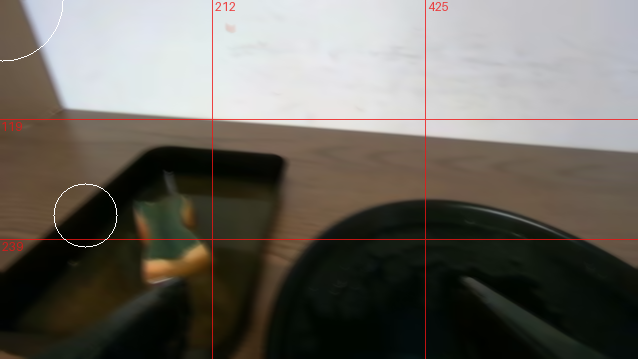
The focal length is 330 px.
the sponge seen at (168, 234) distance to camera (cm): 30.7
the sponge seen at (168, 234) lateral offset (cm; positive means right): -14.5
